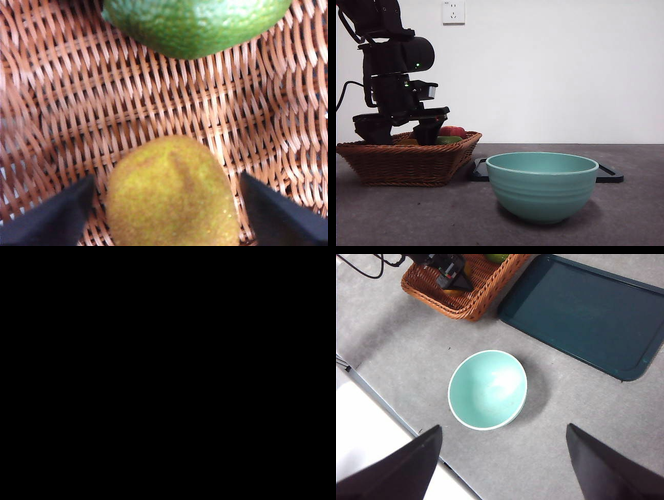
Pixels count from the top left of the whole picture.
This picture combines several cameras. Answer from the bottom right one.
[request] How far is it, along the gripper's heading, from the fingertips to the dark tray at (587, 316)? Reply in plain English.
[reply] The approach-axis offset between the TCP and the dark tray at (587, 316) is 28.8 centimeters.
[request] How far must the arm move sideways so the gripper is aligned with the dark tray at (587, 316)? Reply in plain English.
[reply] To line the gripper up with the dark tray at (587, 316), it needs to move 13.7 centimeters to the right.
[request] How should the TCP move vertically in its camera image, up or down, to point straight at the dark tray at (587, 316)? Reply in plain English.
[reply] Aiming the end effector at the dark tray at (587, 316) requires, in the camera image, a move up.
